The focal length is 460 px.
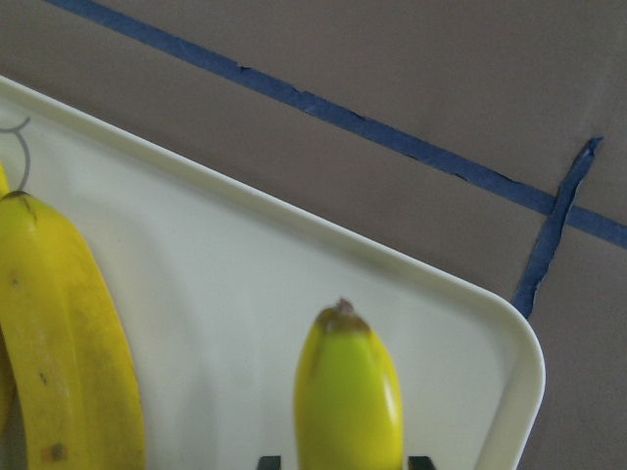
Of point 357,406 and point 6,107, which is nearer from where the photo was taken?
point 357,406

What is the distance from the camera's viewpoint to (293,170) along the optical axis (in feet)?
0.701

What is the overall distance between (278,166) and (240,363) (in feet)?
0.299

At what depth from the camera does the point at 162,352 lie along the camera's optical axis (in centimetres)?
20.4

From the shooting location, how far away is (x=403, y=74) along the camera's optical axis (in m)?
0.218

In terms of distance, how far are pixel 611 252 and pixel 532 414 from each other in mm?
80

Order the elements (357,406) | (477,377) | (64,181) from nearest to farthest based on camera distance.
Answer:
(357,406) → (477,377) → (64,181)

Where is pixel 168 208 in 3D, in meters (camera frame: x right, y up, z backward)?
(-0.068, 0.014, -0.213)

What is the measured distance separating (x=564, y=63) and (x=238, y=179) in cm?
16.4

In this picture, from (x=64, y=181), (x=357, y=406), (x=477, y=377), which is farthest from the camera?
(x=64, y=181)

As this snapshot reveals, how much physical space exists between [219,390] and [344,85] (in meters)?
0.152

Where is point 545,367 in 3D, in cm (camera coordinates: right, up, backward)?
(9.9, -5.6, -19.6)

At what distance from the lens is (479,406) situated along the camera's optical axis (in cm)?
19.3

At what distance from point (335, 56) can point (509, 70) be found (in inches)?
3.26

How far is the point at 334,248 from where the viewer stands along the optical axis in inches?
8.07

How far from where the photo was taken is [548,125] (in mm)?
211

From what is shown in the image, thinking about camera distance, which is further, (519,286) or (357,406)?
(519,286)

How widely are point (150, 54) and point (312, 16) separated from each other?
0.082 meters

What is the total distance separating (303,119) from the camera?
21.7 cm

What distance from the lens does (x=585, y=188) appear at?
206 mm

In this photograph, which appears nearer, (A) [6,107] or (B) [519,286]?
(B) [519,286]

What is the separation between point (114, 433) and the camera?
6.86 inches

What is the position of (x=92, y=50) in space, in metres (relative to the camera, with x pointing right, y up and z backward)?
(-0.111, 0.094, -0.228)
